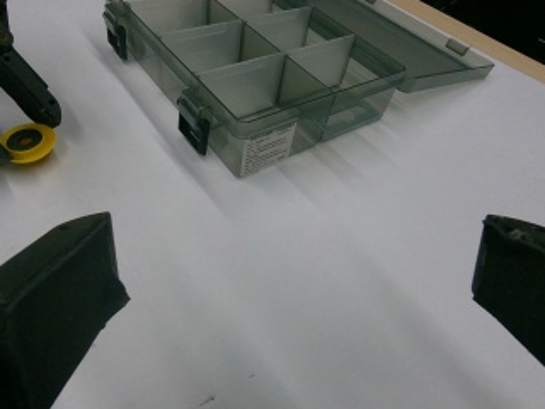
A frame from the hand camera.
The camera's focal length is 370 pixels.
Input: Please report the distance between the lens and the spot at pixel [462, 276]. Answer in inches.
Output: 7.6 inches.
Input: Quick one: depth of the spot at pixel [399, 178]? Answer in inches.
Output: 9.2 inches.
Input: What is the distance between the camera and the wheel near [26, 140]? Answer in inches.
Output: 7.7 inches.
